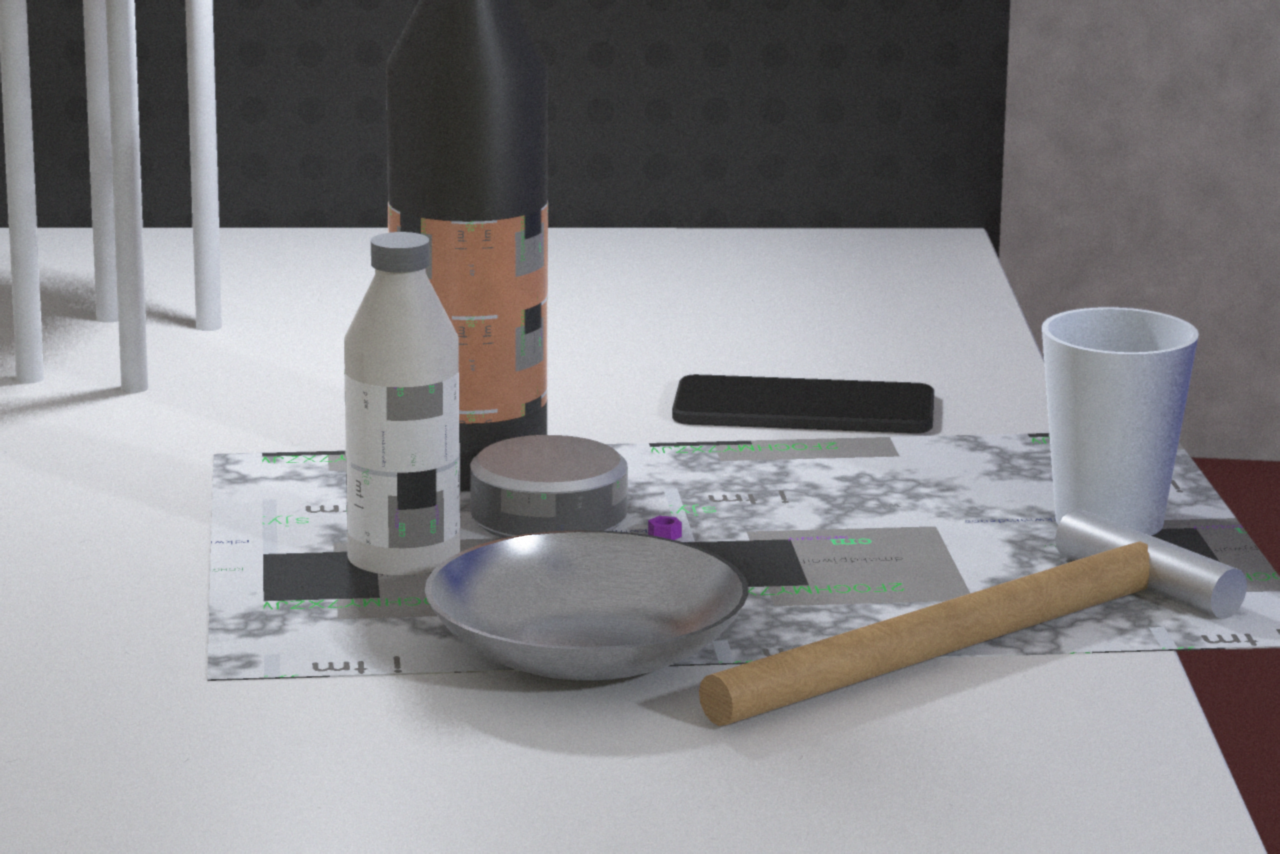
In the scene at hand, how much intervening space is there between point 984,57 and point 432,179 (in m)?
0.650

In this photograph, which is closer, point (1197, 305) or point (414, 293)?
point (414, 293)

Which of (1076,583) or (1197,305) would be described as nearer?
(1076,583)

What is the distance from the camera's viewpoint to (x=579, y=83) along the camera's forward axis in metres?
2.456

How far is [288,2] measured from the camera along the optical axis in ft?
7.975

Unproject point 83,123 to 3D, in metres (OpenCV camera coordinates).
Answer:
(-0.382, -0.209, 2.454)

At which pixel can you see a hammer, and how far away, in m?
(982, 616), 1.760 m

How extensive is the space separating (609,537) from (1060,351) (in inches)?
10.42

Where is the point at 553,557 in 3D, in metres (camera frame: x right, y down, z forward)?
(-0.044, 0.066, 1.819)

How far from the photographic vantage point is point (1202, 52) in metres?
4.529

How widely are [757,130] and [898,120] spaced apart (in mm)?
98

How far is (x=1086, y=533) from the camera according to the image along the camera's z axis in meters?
1.865

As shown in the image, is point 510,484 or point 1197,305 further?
point 1197,305

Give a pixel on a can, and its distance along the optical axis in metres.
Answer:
[548, 486], 1.890 metres

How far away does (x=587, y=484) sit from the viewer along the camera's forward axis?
189.5 centimetres

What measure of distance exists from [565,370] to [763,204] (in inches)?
13.78

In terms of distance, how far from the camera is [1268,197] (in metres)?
4.581

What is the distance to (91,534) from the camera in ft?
6.272

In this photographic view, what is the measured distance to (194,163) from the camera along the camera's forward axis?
222.2cm
